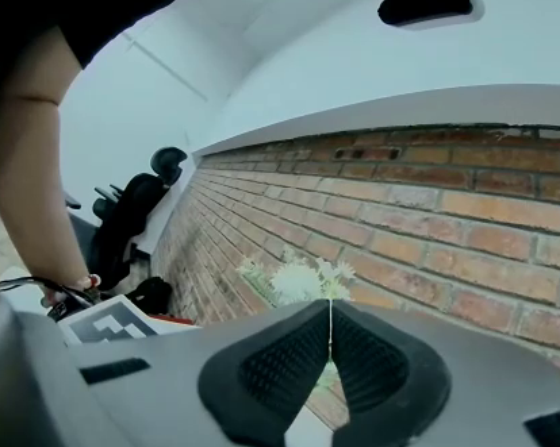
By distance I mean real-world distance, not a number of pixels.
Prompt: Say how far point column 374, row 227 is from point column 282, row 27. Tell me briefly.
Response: Close to 263.8 cm.

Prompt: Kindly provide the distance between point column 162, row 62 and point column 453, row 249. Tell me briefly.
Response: 314.8 cm or so.

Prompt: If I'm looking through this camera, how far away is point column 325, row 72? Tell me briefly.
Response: Roughly 62.9 cm.

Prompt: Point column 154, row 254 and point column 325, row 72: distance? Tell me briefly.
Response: I get 237.0 cm.

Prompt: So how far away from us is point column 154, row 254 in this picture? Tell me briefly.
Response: Roughly 219.3 cm from the viewpoint.

